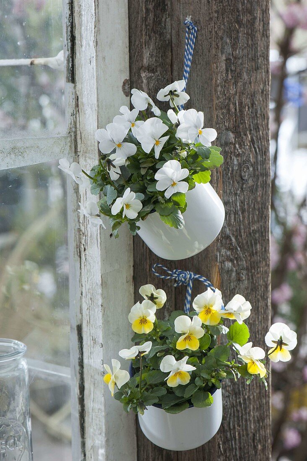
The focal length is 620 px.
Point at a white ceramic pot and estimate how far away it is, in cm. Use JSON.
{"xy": [193, 229], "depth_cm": 63.2}
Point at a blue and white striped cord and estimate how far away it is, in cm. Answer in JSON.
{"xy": [188, 48], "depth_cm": 69.4}
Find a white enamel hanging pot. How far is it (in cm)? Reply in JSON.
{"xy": [182, 424], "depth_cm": 64.0}
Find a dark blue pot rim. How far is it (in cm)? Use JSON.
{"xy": [159, 404], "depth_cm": 63.6}
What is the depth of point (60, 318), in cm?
70.4
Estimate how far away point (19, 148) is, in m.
0.640
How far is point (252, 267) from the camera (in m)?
0.741
